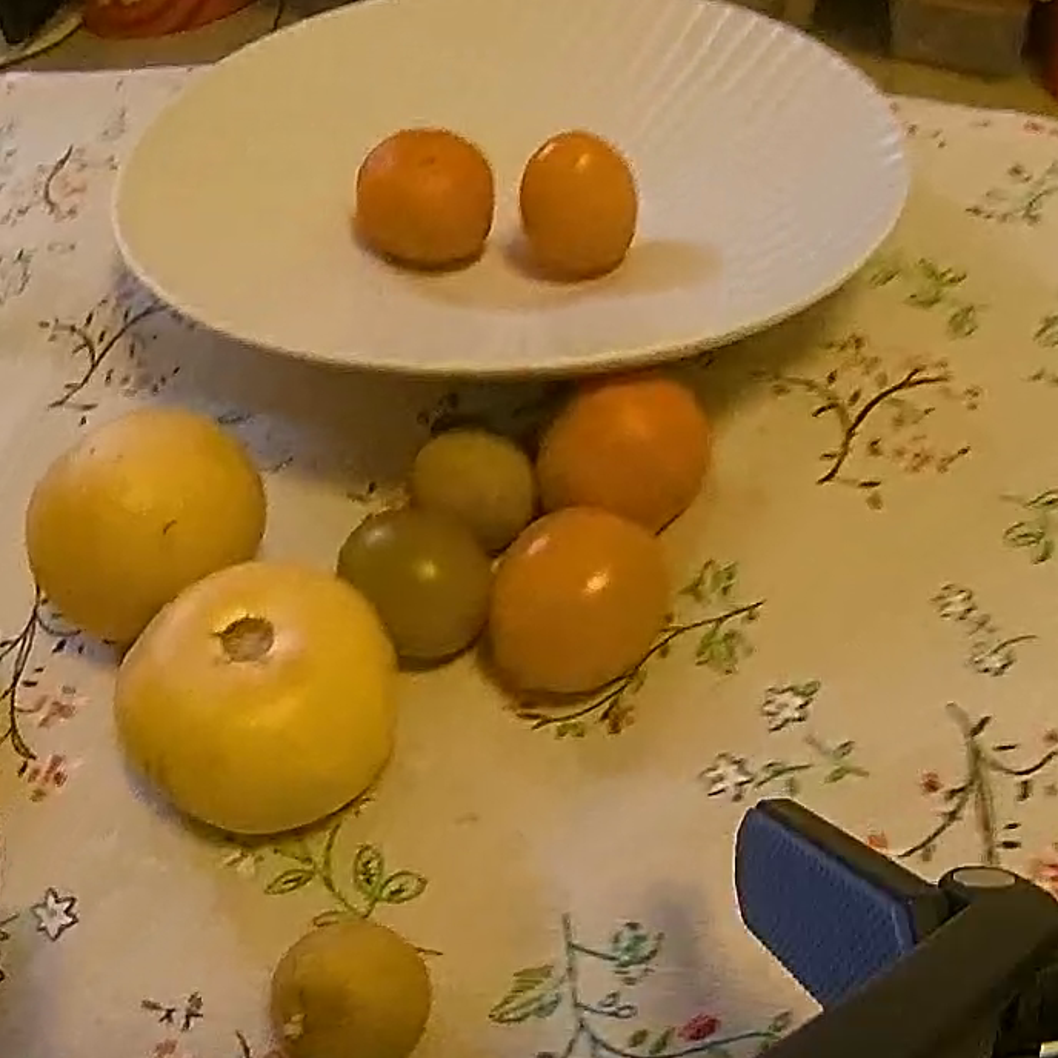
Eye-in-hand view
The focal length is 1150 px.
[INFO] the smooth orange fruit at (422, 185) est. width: 0.04 metres
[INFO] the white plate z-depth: 0.29 metres
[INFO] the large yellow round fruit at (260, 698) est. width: 0.05 metres
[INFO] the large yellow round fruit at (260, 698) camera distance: 0.19 metres
